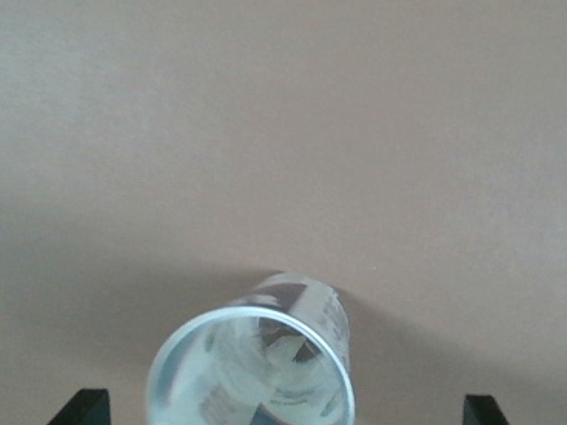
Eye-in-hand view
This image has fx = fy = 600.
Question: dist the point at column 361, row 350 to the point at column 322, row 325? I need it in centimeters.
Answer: I get 15.5cm.

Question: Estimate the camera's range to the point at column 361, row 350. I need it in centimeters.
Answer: Its depth is about 42.2cm.

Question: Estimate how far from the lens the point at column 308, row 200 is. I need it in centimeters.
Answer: About 43.0cm from the camera.

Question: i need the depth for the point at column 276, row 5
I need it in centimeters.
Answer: The depth is 43.7cm.

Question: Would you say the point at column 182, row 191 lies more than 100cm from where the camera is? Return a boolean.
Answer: false

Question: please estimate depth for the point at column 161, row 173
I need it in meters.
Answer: Its depth is about 0.442m.

